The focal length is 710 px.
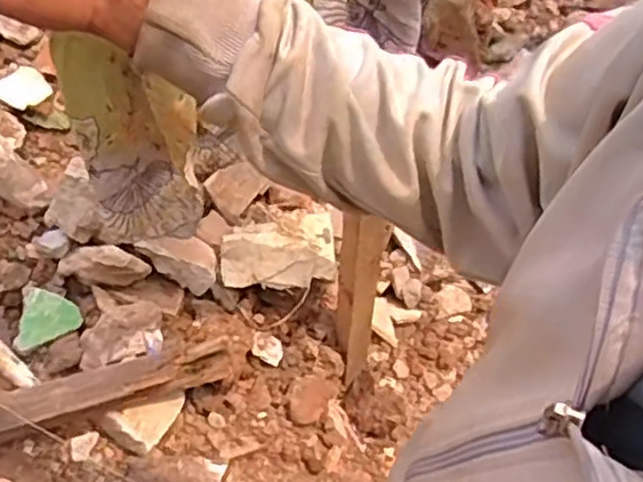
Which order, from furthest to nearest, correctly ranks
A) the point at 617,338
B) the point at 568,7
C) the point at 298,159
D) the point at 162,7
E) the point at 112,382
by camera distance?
1. the point at 568,7
2. the point at 112,382
3. the point at 298,159
4. the point at 162,7
5. the point at 617,338

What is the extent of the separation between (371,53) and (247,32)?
0.255 ft

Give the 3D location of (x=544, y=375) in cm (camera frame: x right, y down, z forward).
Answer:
(8.4, 5.0, 27.5)

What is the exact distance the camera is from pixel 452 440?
1.077 feet

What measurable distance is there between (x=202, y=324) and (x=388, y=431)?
0.402 m

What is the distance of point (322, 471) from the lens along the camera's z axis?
47.35 inches

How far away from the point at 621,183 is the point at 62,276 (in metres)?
0.983

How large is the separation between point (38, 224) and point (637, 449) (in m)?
1.064

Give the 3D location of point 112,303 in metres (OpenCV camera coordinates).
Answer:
(-0.331, 0.098, 1.107)

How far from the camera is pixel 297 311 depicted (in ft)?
4.102

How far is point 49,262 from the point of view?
3.581 feet

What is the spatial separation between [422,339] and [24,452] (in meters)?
0.759

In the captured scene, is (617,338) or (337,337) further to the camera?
(337,337)

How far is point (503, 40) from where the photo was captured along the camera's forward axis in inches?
65.04

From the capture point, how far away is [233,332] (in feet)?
3.812

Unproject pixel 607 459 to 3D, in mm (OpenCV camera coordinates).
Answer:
(81, 62, 209)

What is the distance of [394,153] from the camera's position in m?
0.415

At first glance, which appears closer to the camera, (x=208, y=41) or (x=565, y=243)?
(x=565, y=243)

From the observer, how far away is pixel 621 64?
0.986 ft

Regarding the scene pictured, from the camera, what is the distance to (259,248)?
1208mm

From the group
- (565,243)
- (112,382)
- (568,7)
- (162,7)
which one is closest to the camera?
(565,243)

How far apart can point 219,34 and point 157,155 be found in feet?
1.384

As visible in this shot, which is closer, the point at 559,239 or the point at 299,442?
the point at 559,239
